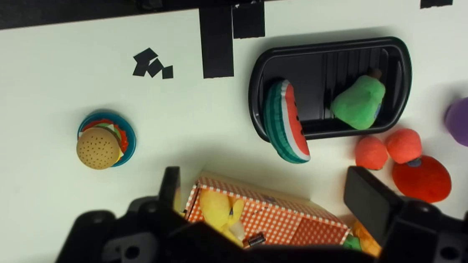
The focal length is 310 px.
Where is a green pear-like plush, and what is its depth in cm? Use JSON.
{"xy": [359, 102], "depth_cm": 46.3}
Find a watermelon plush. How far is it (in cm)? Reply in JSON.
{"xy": [287, 122], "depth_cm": 45.2}
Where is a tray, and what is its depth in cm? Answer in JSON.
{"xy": [300, 65], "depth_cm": 49.5}
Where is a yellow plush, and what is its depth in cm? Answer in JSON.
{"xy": [215, 208], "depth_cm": 51.5}
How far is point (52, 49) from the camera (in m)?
0.478
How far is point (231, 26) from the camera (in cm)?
47.4
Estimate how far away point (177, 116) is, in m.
0.521
